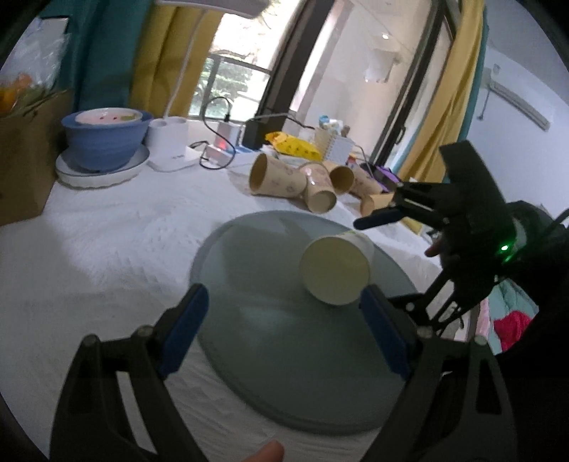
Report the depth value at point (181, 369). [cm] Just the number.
12.0

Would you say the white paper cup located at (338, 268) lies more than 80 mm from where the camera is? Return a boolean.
True

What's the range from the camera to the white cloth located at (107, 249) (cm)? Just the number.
16.7

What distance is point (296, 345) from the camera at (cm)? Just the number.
16.9

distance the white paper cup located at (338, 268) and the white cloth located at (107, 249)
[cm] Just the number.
23.6

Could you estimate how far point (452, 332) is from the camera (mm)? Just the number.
248

